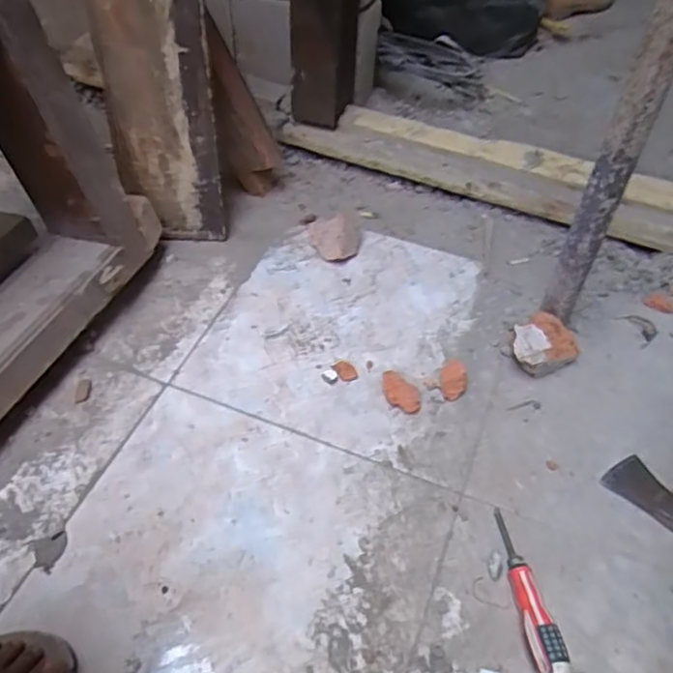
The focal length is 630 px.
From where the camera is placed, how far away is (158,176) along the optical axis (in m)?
0.935

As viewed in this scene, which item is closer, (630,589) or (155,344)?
(630,589)

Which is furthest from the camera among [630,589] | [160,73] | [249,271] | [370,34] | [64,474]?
[370,34]

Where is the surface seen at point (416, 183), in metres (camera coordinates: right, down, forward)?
(0.139, -0.268, 1.104)

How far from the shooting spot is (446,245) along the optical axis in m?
1.028

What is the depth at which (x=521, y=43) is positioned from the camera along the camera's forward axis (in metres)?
1.420

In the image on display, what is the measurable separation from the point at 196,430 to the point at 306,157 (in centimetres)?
58.9

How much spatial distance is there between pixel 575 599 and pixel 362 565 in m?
0.226

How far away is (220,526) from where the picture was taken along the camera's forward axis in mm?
703

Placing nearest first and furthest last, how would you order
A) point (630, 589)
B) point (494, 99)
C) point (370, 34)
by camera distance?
point (630, 589), point (370, 34), point (494, 99)

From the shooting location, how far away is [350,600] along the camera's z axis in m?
0.655

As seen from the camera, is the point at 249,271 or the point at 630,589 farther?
the point at 249,271

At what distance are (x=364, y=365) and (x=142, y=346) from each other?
11.98 inches

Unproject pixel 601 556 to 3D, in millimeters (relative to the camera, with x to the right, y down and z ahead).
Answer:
(291, 241, 693)

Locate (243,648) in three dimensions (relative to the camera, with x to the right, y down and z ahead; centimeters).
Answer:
(-9.2, 30.7, 62.1)

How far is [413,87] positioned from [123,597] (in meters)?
1.067

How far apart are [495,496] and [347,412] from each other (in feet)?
0.672

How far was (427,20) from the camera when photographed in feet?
4.466

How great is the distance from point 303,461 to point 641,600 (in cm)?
39.4

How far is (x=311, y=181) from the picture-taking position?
3.701ft

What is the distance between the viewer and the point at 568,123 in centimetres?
132.9

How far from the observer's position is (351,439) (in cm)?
77.9

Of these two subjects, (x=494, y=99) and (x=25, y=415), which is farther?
(x=494, y=99)
